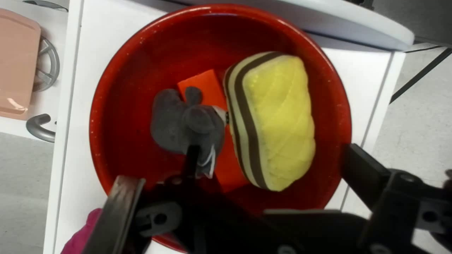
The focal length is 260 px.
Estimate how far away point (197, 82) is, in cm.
18.9
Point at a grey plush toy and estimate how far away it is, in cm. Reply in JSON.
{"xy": [189, 124], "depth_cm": 15.5}
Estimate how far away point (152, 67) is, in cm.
17.6
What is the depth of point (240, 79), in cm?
14.8
